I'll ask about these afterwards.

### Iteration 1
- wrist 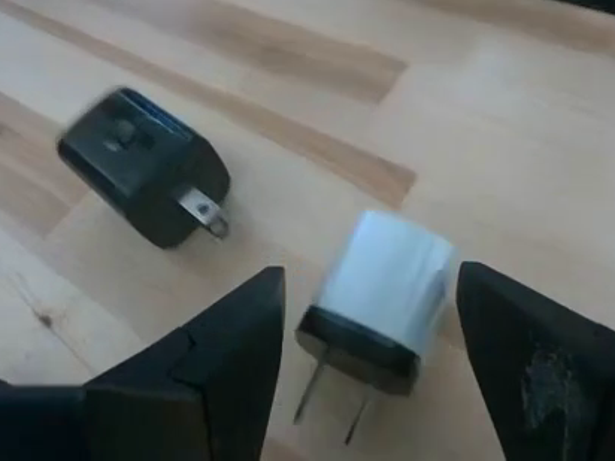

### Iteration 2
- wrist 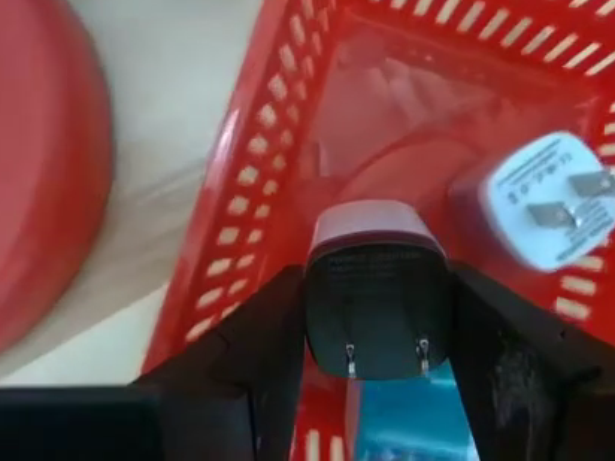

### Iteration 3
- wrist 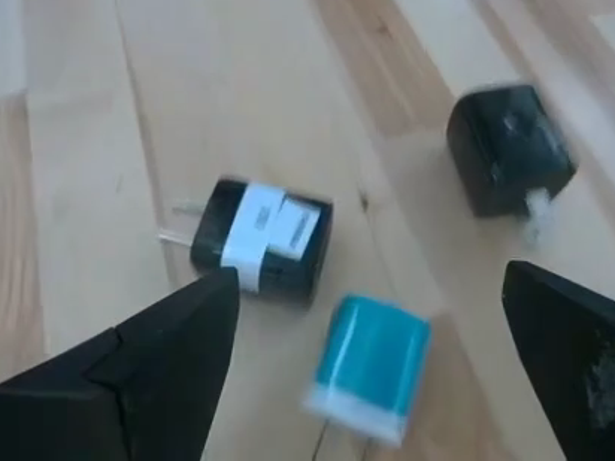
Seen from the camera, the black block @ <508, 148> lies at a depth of 16.6 centimetres.
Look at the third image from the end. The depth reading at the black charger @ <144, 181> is 13.2 centimetres.
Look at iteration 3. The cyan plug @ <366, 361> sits 13.4 centimetres from the camera.
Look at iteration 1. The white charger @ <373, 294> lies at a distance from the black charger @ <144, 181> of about 7.1 centimetres.
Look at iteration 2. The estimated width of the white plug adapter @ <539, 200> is 3.1 centimetres.
